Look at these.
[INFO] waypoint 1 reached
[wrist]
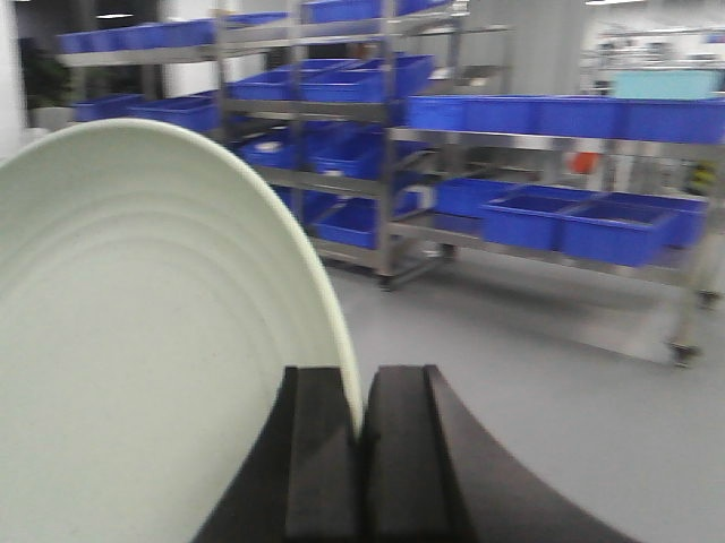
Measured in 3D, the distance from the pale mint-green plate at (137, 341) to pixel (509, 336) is 2339 mm.
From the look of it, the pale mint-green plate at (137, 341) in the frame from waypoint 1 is 170 mm from the camera.
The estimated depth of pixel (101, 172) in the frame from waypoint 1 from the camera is 173 mm.
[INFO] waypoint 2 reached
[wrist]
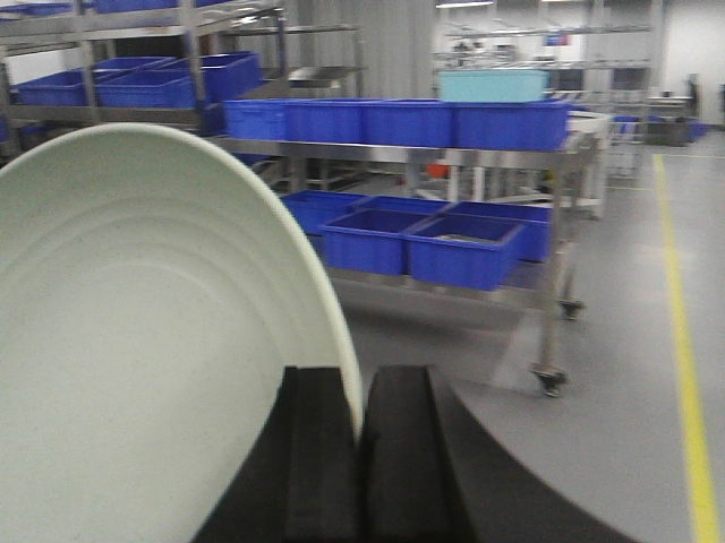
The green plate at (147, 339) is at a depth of 166 mm.
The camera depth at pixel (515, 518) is 67 mm.
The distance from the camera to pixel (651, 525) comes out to 1443 mm.
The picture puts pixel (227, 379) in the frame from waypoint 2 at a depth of 157 mm.
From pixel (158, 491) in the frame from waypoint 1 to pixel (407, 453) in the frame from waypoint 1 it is 105 mm.
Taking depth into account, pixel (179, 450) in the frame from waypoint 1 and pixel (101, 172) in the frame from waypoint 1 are 87 mm apart.
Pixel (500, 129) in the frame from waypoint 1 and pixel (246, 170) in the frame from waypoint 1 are 2158 mm apart.
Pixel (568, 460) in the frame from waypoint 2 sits 1668 mm from the camera.
